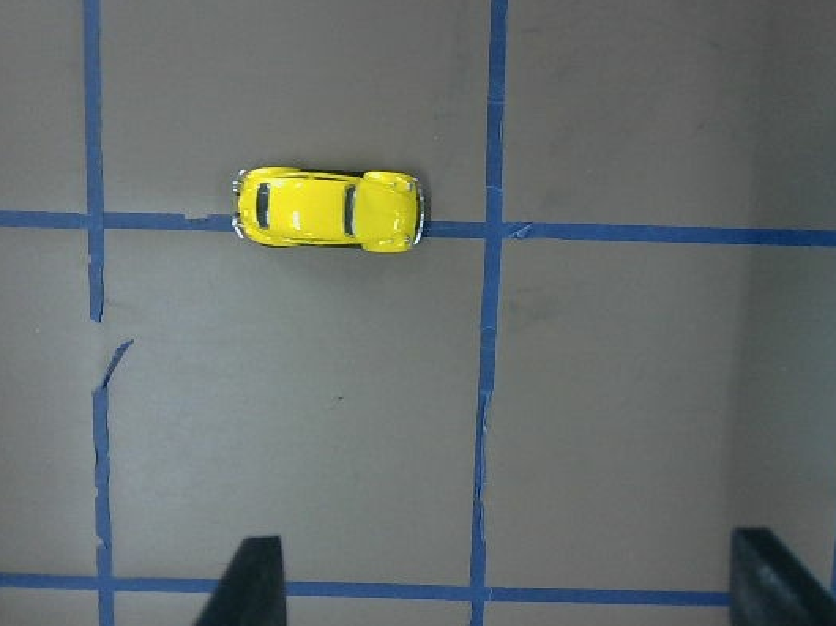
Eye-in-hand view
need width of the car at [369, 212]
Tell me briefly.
Something like 44 mm.

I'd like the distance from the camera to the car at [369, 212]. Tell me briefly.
It's roughly 419 mm from the lens.

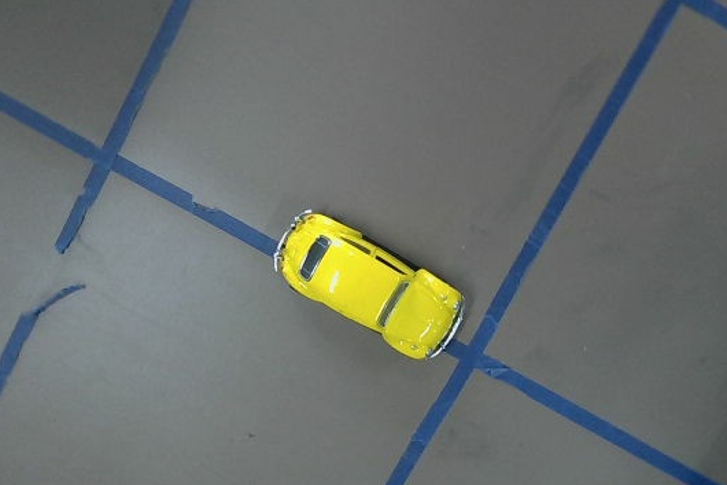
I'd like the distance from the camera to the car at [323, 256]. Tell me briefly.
It's roughly 350 mm from the lens.

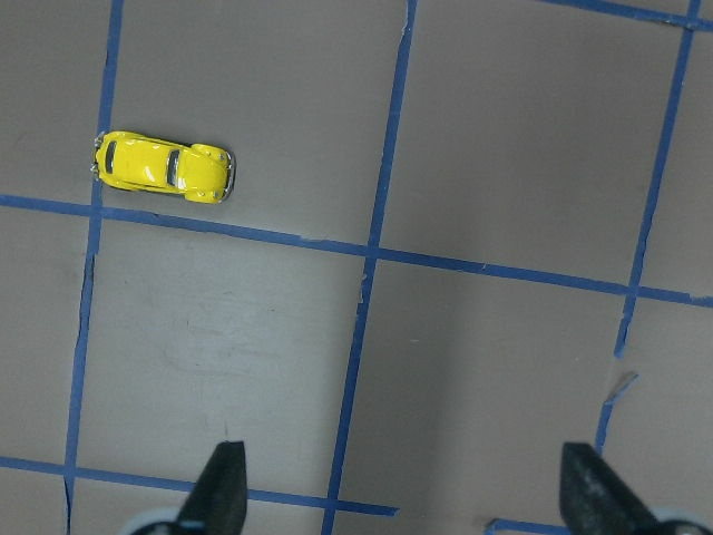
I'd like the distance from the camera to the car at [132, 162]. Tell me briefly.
It's roughly 411 mm from the lens.

